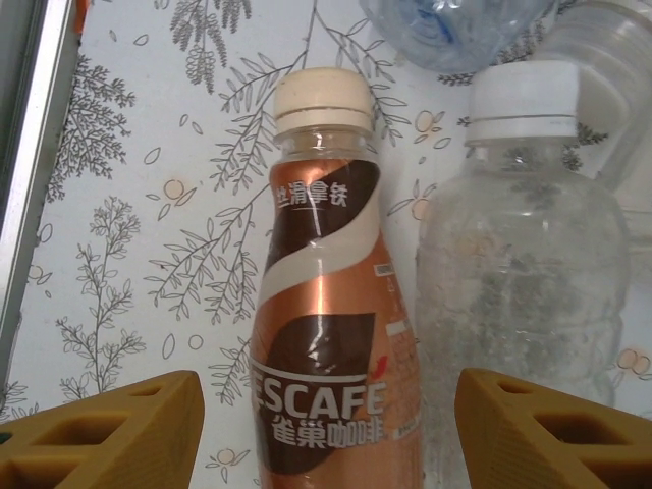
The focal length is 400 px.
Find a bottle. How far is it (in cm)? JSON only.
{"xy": [524, 264], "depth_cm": 16.8}
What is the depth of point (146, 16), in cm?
13.9
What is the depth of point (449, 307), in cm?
16.9
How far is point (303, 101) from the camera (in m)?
0.123
